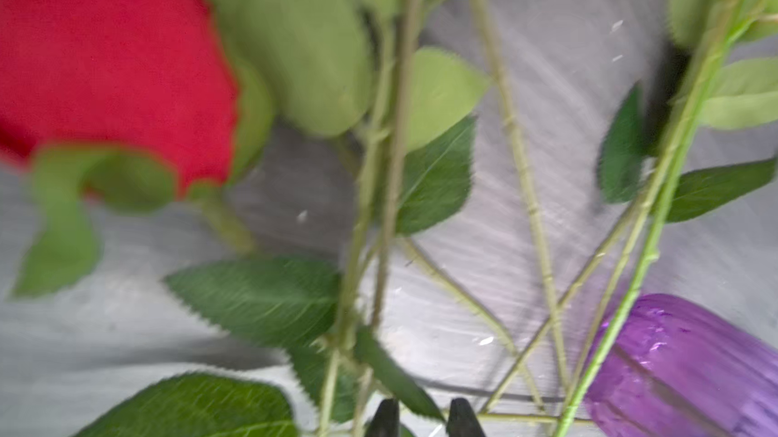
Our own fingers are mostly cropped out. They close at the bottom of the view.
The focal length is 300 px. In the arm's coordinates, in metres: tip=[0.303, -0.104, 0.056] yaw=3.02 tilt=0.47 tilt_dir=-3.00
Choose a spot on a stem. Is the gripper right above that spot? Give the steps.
Stem: pixel (709, 58)
Going straight down, the gripper lands at: (418, 418)
Gap right in the image ≈ 0.145 m
Gap up in the image ≈ 0.105 m
Image right, in the arm's axes = (cos(yaw), sin(yaw)) = (cos(3.02), sin(3.02)) = (-0.993, 0.121)
Image up, in the arm's axes = (-sin(yaw), cos(yaw)) = (-0.121, -0.993)
Move = gap right × image right + gap up × image up = 0.145 × (-0.993, 0.121) + 0.105 × (-0.121, -0.993) = (-0.157, -0.087) m
Target = tip + move = (0.303, -0.104) + (-0.157, -0.087) = (0.146, -0.191) m
Distance to move = √((-0.157)² + (-0.087)²) = 0.179 m
Lined up (within 0.02 m)? 0.179 ≥ 0.02, so no
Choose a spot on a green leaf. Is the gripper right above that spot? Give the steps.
Green leaf: pixel (763, 88)
Going straight down, the gripper lands at: (418, 418)
Gap right in the image ≈ 0.171 m
Gap up in the image ≈ 0.094 m
Image right, in the arm's axes = (cos(yaw), sin(yaw)) = (cos(3.02), sin(3.02)) = (-0.993, 0.121)
Image up, in the arm's axes = (-sin(yaw), cos(yaw)) = (-0.121, -0.993)
Move = gap right × image right + gap up × image up = 0.171 × (-0.993, 0.121) + 0.094 × (-0.121, -0.993) = (-0.181, -0.073) m
Target = tip + move = (0.303, -0.104) + (-0.181, -0.073) = (0.122, -0.177) m
Distance to move = √((-0.181)² + (-0.073)²) = 0.195 m
Lined up (within 0.02 m)? 0.195 ≥ 0.02, so no
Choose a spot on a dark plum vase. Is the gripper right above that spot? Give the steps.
Dark plum vase: pixel (712, 408)
Going straight down, the gripper lands at: (418, 418)
Gap right in the image ≈ 0.168 m
Gap up in the image ≈ -0.057 m (measured parallel to the ground, though from here the point appears above the landing spot)
Image right, in the arm's axes = (cos(yaw), sin(yaw)) = (cos(3.02), sin(3.02)) = (-0.993, 0.121)
Image up, in the arm's axes = (-sin(yaw), cos(yaw)) = (-0.121, -0.993)
Move = gap right × image right + gap up × image up = 0.168 × (-0.993, 0.121) + (-0.057) × (-0.121, -0.993) = (-0.160, 0.077) m
Target = tip + move = (0.303, -0.104) + (-0.160, 0.077) = (0.143, -0.027) m
Distance to move = √((-0.160)² + 0.077²) = 0.178 m
Lined up (within 0.02 m)? 0.178 ≥ 0.02, so no
